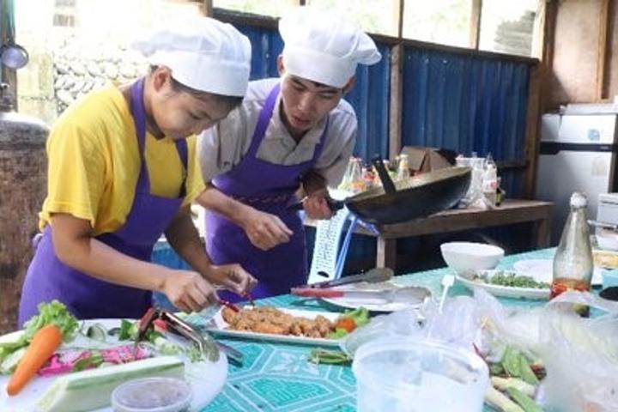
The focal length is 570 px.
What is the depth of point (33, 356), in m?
1.00
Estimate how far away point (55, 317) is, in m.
1.12
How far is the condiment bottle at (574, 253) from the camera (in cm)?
156.2
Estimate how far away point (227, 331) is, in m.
1.34
